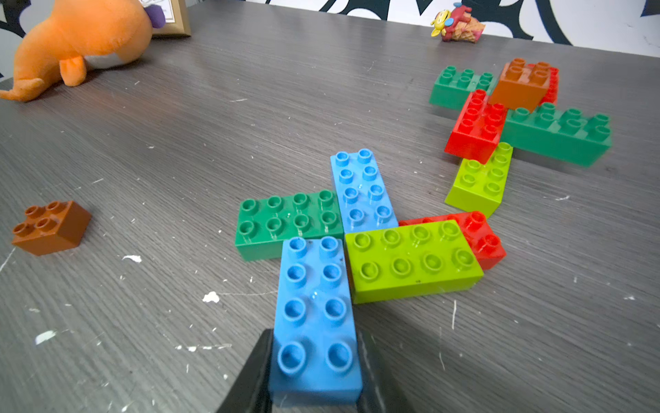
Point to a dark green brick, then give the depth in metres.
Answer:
(286,221), 0.135 metres

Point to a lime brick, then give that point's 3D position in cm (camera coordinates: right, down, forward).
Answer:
(411,257), at (4.5, 2.2, 11.1)

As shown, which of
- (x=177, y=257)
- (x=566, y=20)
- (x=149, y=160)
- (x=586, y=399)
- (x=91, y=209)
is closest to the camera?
(x=586, y=399)

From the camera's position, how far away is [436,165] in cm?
21.0

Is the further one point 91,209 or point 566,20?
point 566,20

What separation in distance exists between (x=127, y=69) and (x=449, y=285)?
55.6cm

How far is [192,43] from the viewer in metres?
0.452

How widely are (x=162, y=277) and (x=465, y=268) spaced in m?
0.190

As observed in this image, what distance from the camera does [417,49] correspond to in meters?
0.362

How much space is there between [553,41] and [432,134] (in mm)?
319

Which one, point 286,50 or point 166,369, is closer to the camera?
point 166,369

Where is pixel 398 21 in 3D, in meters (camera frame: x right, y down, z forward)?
(0.156, -0.334, 0.444)

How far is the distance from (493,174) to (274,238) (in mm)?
163

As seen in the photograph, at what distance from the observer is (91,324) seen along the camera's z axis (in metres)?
0.150

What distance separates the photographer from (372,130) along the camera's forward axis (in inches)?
9.70

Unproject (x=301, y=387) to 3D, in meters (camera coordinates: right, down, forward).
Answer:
(-0.005, 0.049, 0.068)

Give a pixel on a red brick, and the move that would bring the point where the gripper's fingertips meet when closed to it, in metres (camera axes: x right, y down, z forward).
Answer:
[487, 238], offset (0.097, -0.034, 0.037)

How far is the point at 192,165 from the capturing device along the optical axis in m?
0.235

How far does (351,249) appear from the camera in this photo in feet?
0.375

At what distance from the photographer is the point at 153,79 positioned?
36.6 cm
